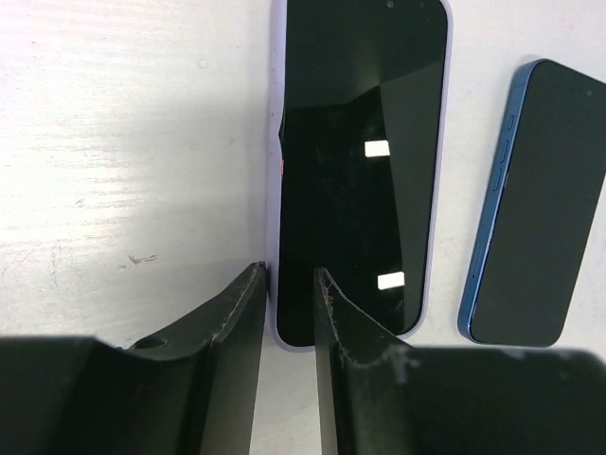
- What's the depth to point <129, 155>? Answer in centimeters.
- 13 centimeters
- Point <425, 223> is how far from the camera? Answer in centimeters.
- 17 centimeters
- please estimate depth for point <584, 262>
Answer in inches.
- 9 inches
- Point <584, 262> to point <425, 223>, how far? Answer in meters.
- 0.12 meters
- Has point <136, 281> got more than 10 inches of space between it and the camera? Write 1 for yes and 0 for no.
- 0
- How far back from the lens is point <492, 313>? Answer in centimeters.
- 19 centimeters
